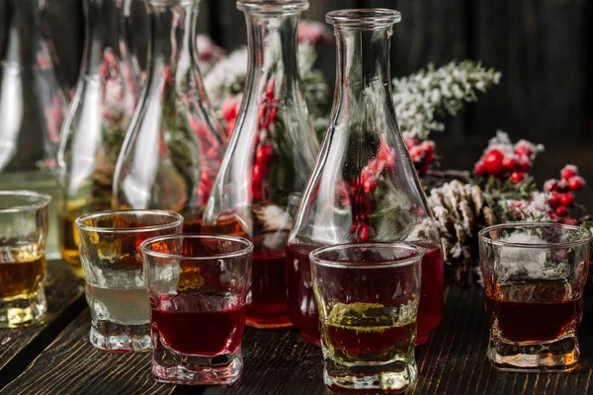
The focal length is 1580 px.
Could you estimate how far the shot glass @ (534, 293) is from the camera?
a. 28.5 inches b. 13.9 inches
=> a.
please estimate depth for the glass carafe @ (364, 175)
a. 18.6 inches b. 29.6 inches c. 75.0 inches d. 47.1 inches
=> b.
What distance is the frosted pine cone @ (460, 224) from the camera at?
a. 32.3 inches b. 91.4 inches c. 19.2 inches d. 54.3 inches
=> a.
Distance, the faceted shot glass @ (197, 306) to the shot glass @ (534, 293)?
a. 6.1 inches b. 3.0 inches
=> a.
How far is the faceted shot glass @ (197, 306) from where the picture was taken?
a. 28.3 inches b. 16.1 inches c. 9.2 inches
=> a.
